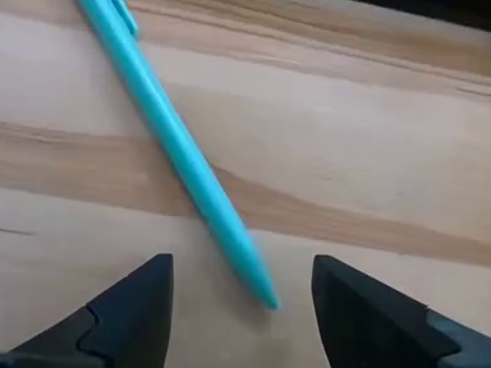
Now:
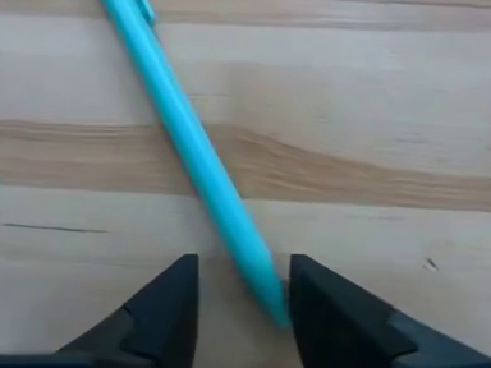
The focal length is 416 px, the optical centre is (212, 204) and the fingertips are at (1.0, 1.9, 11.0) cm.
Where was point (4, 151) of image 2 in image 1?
out of view
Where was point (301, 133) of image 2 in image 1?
[240, 161]
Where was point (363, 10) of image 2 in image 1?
[307, 55]
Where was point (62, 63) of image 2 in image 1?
[22, 63]
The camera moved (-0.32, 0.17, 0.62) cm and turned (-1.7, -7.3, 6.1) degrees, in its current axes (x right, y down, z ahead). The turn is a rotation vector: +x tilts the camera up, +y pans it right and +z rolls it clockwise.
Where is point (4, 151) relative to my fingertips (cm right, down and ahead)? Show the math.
Match in image 1: out of view, so can't triangulate
Estimated depth ≈ 12.0 cm
Right of the camera = (x - centre x) × depth / focal length = (4 - 212) × 12.0 / 416 = -6.0 cm
Down from the camera = (y - centre y) × depth / focal length = (151 - 204) × 12.0 / 416 = -1.5 cm
Offset = (right, down, depth) - fingertips = (-6.0, -1.5, 12.0) - (1.0, 1.9, 11.0) = (-7.0, -3.4, 1.0) cm
Between the fingers? no
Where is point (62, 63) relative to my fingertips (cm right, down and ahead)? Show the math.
Match in image 1: (22, 63)
Lens distortion: small
Corrected for the turn = (22, 63) rotated by (1.7, 7.3, -6.1) degrees = (68, 74)
Parallax in y = 74 - 63 = 11 px
Pixels from centre = 74 - 204 = -130 px
Depth = (focal length × move down - pixels from centre × move ahead) / parallax = (416 × 0.17 - (-130) × 0.62) / 11 = (70.72 - (-80.6)) / 11 = 151.32 / 11 = 13.8 cm
Right of the camera = (x - centre x) × depth / focal length = (62 - 212) × 13.8 / 416 = -5.0 cm
Down from the camera = (y - centre y) × depth / focal length = (63 - 204) × 13.8 / 416 = -4.7 cm
Offset = (right, down, depth) - fingertips = (-5.0, -4.7, 13.8) - (1.0, 1.9, 11.0) = (-6.0, -6.6, 2.8) cm
Between the fingers? no
